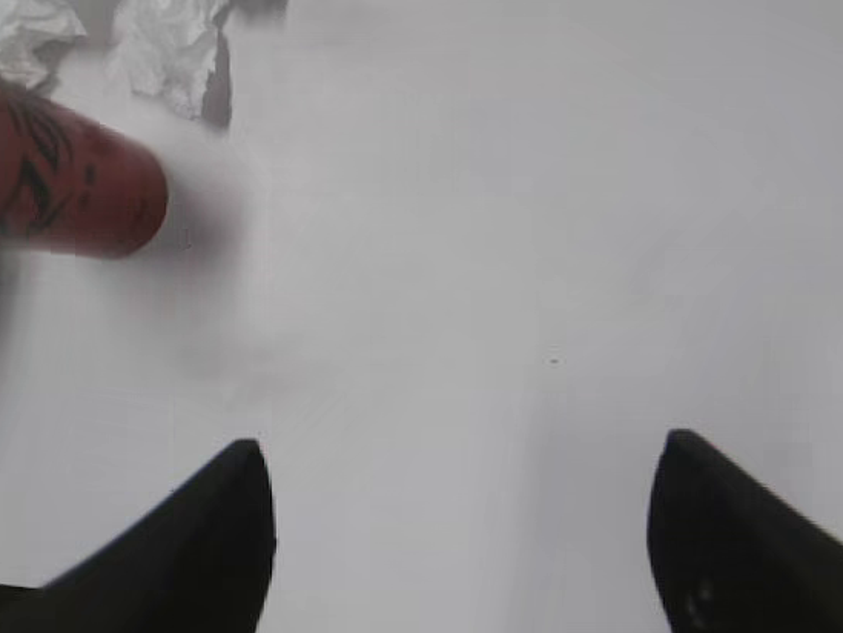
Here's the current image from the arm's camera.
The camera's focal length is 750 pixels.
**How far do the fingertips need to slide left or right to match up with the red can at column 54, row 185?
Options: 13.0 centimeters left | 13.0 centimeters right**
13.0 centimeters left

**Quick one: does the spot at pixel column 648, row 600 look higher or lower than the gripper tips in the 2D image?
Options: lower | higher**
lower

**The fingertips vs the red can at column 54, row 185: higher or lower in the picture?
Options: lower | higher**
lower

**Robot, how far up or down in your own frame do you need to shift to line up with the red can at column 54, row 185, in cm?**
1.7 centimeters up

